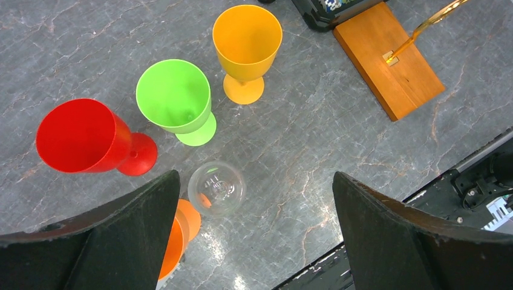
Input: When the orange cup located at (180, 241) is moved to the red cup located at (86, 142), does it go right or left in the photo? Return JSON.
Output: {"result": "left"}
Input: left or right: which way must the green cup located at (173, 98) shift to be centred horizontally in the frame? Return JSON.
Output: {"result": "right"}
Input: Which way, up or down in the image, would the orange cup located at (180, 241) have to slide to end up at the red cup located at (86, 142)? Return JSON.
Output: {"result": "up"}
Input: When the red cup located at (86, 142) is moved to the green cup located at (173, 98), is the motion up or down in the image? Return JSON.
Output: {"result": "up"}
